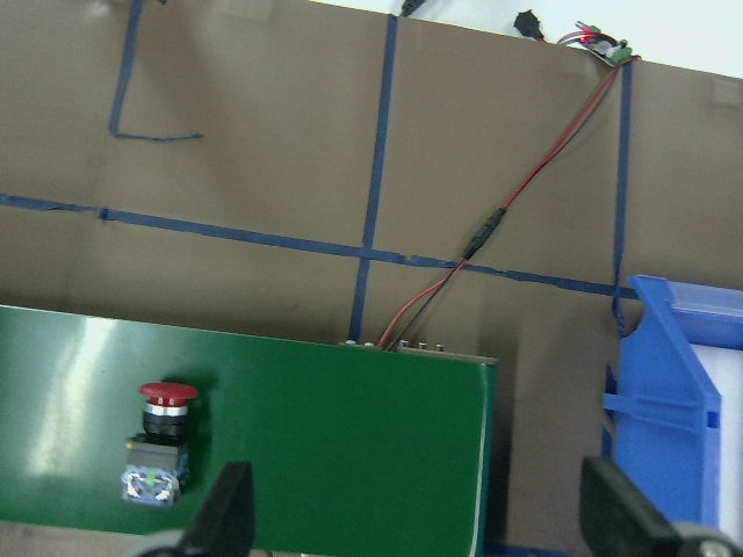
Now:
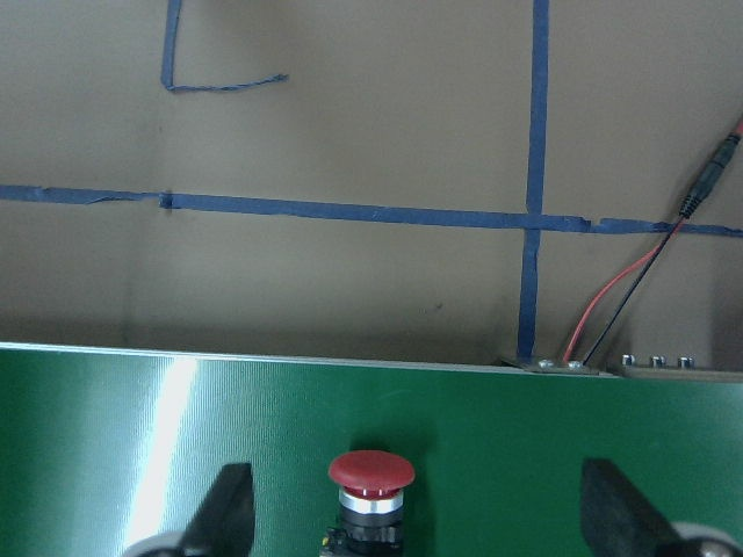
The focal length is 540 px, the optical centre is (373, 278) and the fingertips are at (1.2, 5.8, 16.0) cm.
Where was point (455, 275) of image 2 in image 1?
[309, 285]
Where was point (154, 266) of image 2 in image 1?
[88, 259]
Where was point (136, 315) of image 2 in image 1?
[70, 292]
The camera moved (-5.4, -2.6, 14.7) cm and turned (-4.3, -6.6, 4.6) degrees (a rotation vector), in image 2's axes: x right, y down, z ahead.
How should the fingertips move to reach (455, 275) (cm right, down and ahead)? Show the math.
Same point in image 1: (309, 285)
Lens distortion: small
Without the rotation = (309, 285) rotated by (4.3, 6.6, -4.6) degrees = (371, 247)
Disparity in x = 371 - 455 = -84 px
Pixels from centre = 371 - 373 = -2 px
Depth = (focal length * move right - pixels from centre * move ahead) / disparity = (540 * (-5.4) - (-2) * 14.7) / (-84) = (-2916 - (-29.4)) / (-84) = -2886.6 / (-84) = 34.4 cm
Right of the camera = (x - centre x) * depth / focal length = (455 - 373) * 34.4 / 540 = 5.2 cm
Down from the camera = (y - centre y) * depth / focal length = (275 - 278) * 34.4 / 540 = -0.2 cm
From the fingertips = (right, down, depth) - fingertips = (5.2, -0.2, 34.4) - (1.2, 5.8, 16.0) = (4.0, -6.0, 18.4) cm
Between the fingers? no
